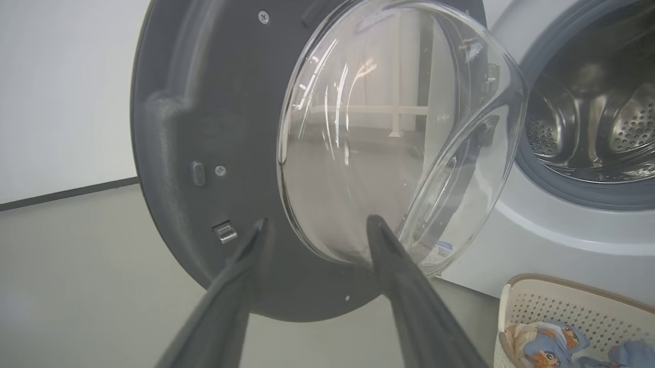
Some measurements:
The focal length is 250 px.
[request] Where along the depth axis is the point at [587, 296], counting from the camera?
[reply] ~45 centimeters
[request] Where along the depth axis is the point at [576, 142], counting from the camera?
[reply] ~62 centimeters
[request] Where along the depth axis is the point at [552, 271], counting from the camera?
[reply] ~48 centimeters
